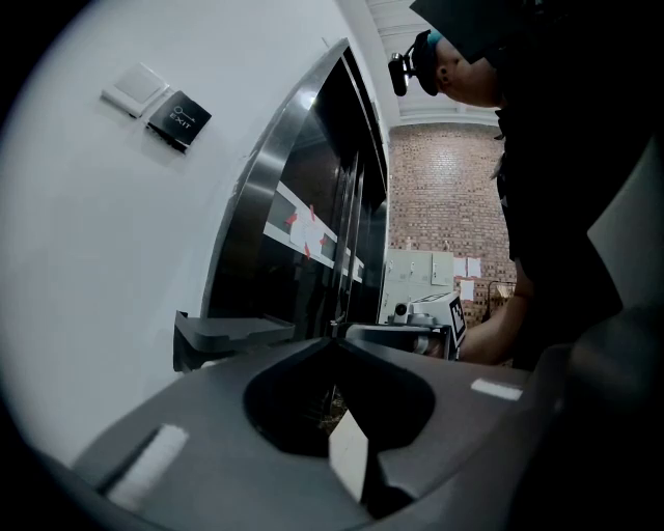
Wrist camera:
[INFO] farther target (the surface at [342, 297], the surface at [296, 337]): The surface at [342, 297]
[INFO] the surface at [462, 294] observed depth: 66.6 inches
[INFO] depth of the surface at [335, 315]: 29.2 inches
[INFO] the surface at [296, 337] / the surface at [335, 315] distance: 9.5 inches
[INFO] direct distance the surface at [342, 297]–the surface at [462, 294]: 74.0 inches
